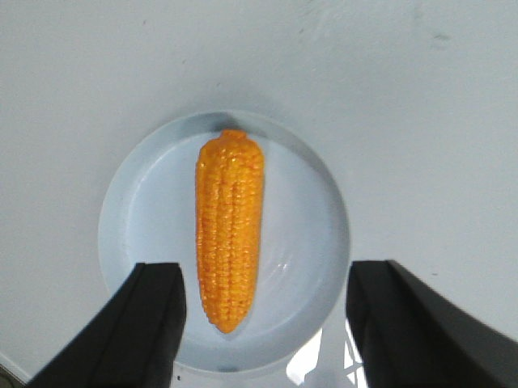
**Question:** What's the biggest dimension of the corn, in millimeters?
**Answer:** 136 mm

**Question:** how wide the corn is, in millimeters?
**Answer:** 41 mm

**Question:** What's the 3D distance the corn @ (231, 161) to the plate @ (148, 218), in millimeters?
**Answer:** 99 mm

